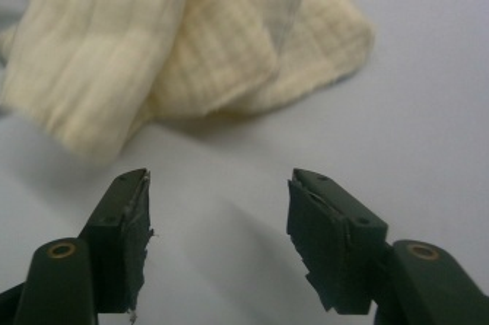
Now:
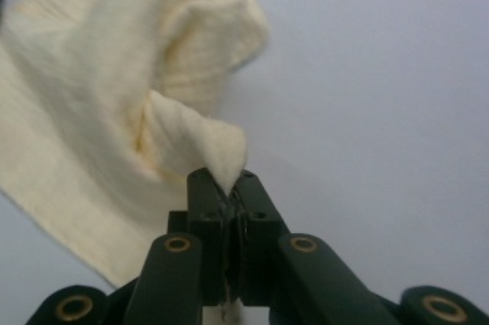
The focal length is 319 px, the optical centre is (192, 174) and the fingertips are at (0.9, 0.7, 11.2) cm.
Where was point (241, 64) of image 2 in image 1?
[338, 80]
